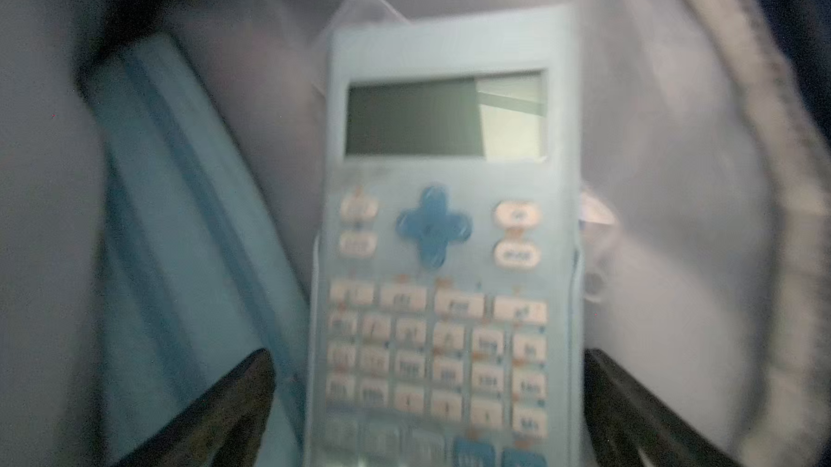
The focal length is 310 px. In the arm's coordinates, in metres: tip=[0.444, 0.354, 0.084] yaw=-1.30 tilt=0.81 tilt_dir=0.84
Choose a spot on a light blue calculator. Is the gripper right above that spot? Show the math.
Light blue calculator: pixel (446, 380)
Spot straight below the gripper: (425, 367)
Gap right in the picture ≈ 0.010 m
Gap up in the picture ≈ 0.000 m
Picture right, in the arm's axes = (cos(yaw), sin(yaw)) = (cos(-1.30), sin(-1.30)) = (0.267, -0.964)
Picture up, in the arm's axes = (-sin(yaw), cos(yaw)) = (0.964, 0.267)
Move = gap right × picture right + gap up × picture up = 0.010 × (0.267, -0.964) + 0.000 × (0.964, 0.267) = (0.003, -0.010) m
New position = tip + move = (0.444, 0.354) + (0.003, -0.010) = (0.447, 0.344) m
Length of the move = √(0.003² + (-0.010)²) = 0.010 m
Lined up (within 0.02 m)? 0.010 < 0.02, so yes
